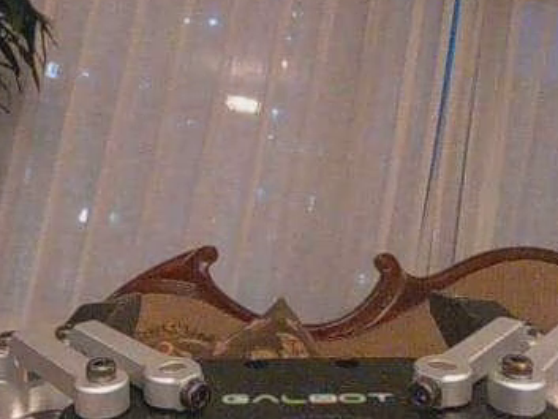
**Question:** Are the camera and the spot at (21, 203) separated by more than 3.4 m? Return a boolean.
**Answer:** False

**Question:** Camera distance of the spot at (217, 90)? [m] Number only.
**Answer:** 2.56

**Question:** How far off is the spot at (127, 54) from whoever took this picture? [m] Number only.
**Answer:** 2.52

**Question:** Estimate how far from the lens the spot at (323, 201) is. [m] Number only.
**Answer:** 2.61

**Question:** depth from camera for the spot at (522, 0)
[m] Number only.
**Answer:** 2.76

